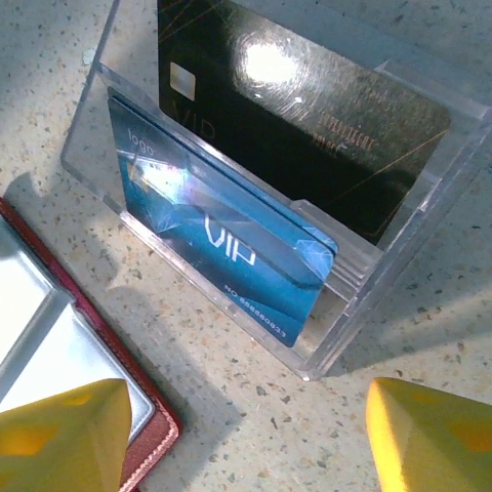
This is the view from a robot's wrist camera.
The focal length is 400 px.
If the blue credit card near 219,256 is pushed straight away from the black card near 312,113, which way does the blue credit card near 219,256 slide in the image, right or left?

left

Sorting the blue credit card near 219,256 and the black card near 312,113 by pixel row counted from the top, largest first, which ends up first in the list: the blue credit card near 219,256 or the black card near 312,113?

the blue credit card

